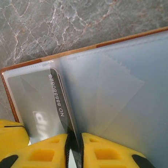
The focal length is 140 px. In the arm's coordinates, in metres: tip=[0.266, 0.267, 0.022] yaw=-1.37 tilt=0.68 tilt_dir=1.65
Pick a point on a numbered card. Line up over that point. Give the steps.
Numbered card: pixel (60, 101)
Where the gripper would land: (74, 139)
Error right in the picture ≈ -0.010 m
Error up in the picture ≈ 0.027 m
Picture right, in the arm's axes = (cos(yaw), sin(yaw)) = (cos(-1.37), sin(-1.37)) = (0.199, -0.980)
Picture up, in the arm's axes = (-sin(yaw), cos(yaw)) = (0.980, 0.199)
Move = error right × picture right + error up × picture up = -0.010 × (0.199, -0.980) + 0.027 × (0.980, 0.199) = (0.024, 0.015) m
Target = tip + move = (0.266, 0.267) + (0.024, 0.015) = (0.290, 0.282) m
Length of the move = √(0.024² + 0.015²) = 0.028 m
Already lined up (within 0.02 m)? 0.028 ≥ 0.02, so no
